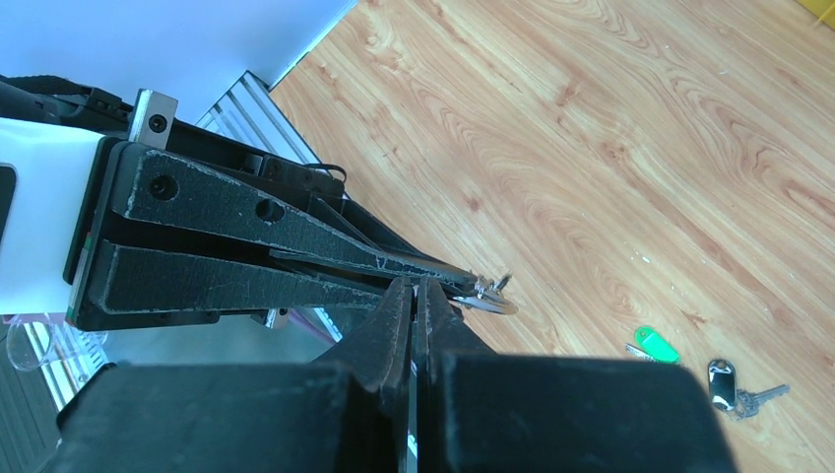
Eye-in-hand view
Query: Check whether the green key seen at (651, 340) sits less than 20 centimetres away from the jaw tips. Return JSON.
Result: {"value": false}
